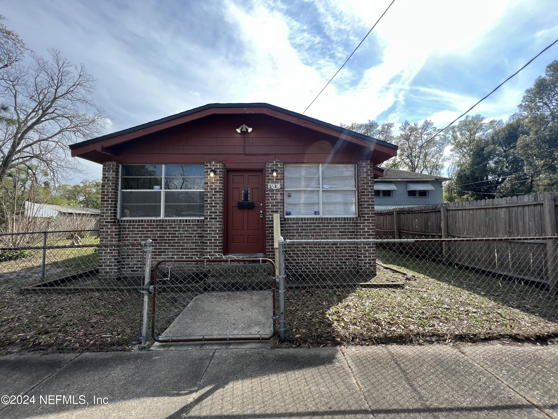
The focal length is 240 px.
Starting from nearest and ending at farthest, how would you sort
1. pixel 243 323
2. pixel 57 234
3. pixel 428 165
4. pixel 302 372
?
pixel 302 372, pixel 243 323, pixel 57 234, pixel 428 165

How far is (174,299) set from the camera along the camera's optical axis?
4.68 m

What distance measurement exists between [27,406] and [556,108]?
33.2 m

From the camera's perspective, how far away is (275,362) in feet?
8.75

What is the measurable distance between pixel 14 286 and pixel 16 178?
10485mm

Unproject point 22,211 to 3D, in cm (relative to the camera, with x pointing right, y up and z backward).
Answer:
(-1114, -8, -1041)

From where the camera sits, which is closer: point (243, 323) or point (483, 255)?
point (243, 323)

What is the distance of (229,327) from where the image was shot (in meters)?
3.48

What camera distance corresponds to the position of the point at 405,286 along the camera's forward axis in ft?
17.0

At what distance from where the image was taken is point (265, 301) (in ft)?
14.8

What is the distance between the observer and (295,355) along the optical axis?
9.15 feet

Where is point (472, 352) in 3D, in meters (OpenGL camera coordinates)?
(2.27, -1.68, -2.82)

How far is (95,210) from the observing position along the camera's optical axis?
3228 centimetres

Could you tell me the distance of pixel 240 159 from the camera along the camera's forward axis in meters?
6.11

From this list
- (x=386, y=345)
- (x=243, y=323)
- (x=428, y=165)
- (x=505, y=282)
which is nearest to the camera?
(x=386, y=345)

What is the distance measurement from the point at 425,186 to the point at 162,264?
20.4 m

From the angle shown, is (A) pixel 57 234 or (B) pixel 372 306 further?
(A) pixel 57 234

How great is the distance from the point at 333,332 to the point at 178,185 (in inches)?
195

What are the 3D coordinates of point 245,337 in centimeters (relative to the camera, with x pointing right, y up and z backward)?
(-42, -164, -308)

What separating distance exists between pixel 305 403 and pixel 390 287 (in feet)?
12.2

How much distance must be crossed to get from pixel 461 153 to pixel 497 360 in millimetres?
35938

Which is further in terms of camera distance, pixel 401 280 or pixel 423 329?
pixel 401 280

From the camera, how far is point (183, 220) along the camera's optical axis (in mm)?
5984
